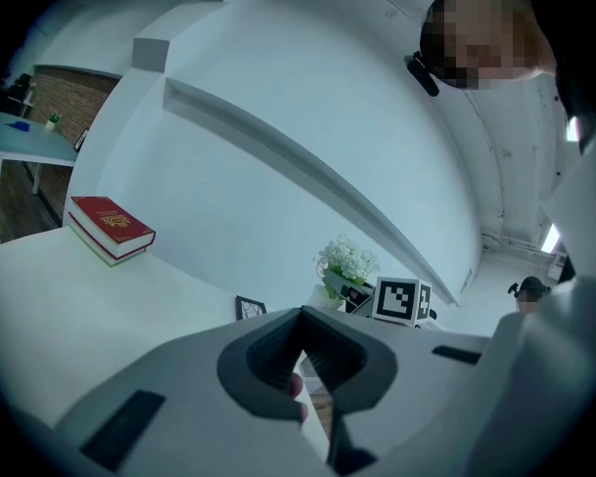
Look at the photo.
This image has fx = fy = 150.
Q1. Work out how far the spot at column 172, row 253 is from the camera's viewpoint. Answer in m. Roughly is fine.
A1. 0.79 meters from the camera.

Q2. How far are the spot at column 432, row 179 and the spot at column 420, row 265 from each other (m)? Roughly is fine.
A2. About 0.95 meters.

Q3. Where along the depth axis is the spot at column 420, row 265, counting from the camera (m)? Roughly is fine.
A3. Somewhere near 1.39 meters.

